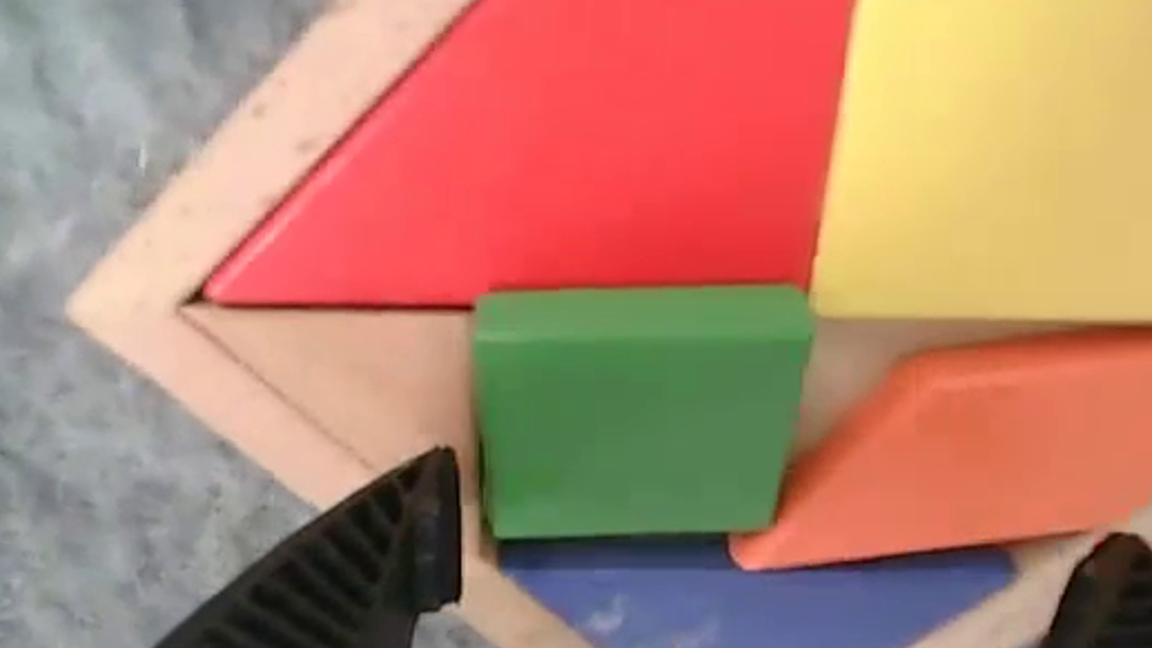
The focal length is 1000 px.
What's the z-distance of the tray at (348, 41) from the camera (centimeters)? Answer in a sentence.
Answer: The camera is separated from the tray at (348, 41) by 10.9 cm.
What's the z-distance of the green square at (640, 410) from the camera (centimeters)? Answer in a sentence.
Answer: The camera is separated from the green square at (640, 410) by 12.1 cm.
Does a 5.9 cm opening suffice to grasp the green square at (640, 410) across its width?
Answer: yes
